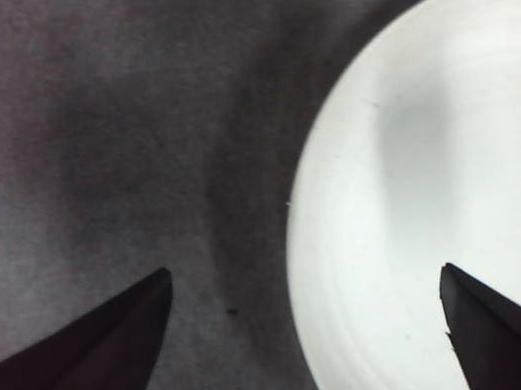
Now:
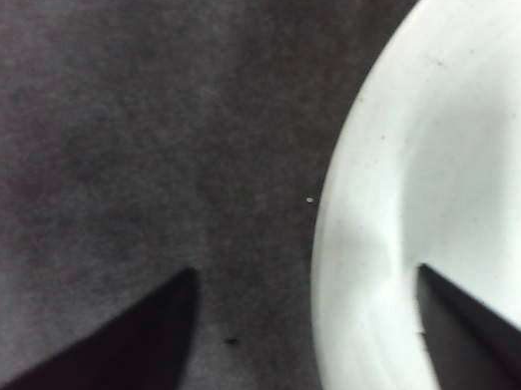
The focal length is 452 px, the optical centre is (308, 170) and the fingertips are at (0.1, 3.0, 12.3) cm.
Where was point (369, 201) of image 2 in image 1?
[330, 204]
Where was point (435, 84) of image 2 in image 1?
[373, 120]
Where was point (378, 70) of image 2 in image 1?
[328, 108]
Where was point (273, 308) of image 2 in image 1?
[263, 285]
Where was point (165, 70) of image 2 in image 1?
[185, 113]
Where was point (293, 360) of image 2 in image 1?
[279, 327]
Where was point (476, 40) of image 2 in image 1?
[400, 89]
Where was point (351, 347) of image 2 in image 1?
[321, 314]
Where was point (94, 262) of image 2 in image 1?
[132, 250]
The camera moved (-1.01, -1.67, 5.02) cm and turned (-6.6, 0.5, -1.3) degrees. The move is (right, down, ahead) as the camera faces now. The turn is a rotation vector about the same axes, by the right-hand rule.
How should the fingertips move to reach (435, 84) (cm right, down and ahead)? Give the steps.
Same point in image 1: (373, 120)
Lens distortion: small
With the camera's turn undone = (373, 120) rotated by (6.6, -0.5, 1.3) degrees = (372, 68)
Disparity in x = 372 - 435 = -63 px
Pixels from centre = 372 - 308 = 64 px
Depth = (focal length · move right - pixels from centre · move ahead) / disparity = (452 · (-1.01) - 64 · 5.02) / (-63) = (-456.52 - 321.28) / (-63) = -777.8 / (-63) = 12.3 cm
Right of the camera = (x - centre x) · depth / focal length = (435 - 308) · 12.3 / 452 = 3.5 cm
Down from the camera = (y - centre y) · depth / focal length = (84 - 170) · 12.3 / 452 = -2.3 cm
Offset = (right, down, depth) - fingertips = (3.5, -2.3, 12.3) - (0.1, 3.0, 12.3) = (3.4, -5.3, 0.0) cm
Between the fingers? no
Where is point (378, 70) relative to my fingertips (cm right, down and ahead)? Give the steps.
Same point in image 1: (328, 108)
Lens distortion: small
With the camera's turn undone = (328, 108) rotated by (6.6, -0.5, 1.3) degrees = (326, 54)
Disparity in x = 326 - 378 = -52 px
Pixels from centre = 326 - 308 = 18 px
Depth = (focal length · move right - pixels from centre · move ahead) / disparity = (452 · (-1.01) - 18 · 5.02) / (-52) = (-456.52 - 90.36) / (-52) = -546.88 / (-52) = 10.5 cm
Right of the camera = (x - centre x) · depth / focal length = (378 - 308) · 10.5 / 452 = 1.6 cm
Down from the camera = (y - centre y) · depth / focal length = (70 - 170) · 10.5 / 452 = -2.3 cm
Offset = (right, down, depth) - fingertips = (1.6, -2.3, 10.5) - (0.1, 3.0, 12.3) = (1.5, -5.3, -1.8) cm
Between the fingers? no
